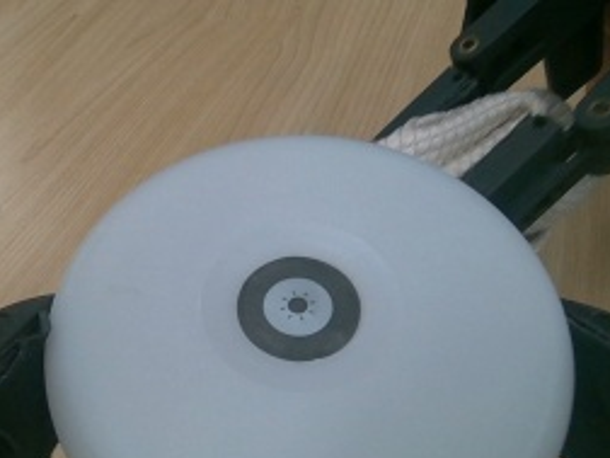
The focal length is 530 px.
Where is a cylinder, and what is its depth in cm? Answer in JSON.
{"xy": [306, 352], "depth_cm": 7.3}
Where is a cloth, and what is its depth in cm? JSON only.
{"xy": [473, 119], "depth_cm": 12.5}
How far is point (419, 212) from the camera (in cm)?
8.3
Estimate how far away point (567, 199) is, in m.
0.121
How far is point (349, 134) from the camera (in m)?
0.281
